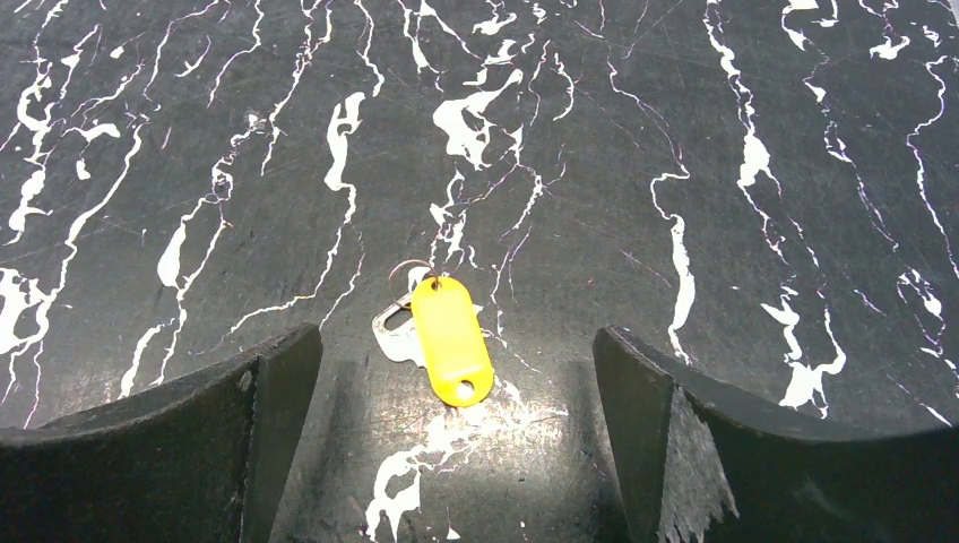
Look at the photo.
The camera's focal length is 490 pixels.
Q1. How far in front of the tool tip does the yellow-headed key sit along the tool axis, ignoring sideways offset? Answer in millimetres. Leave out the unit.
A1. 25

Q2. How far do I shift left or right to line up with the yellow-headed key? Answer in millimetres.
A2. left by 6

